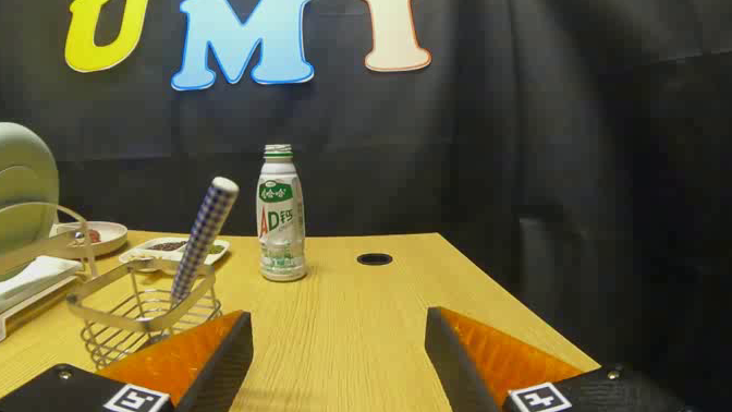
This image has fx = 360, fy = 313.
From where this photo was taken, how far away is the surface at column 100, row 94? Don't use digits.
Sixty-eight centimetres
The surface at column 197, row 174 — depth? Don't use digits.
Seventy-five centimetres
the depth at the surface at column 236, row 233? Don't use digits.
Seventy-eight centimetres
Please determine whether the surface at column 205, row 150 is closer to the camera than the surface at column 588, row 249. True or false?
False
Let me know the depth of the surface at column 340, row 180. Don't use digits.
Eighty centimetres
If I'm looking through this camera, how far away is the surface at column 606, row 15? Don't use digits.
Forty-nine centimetres
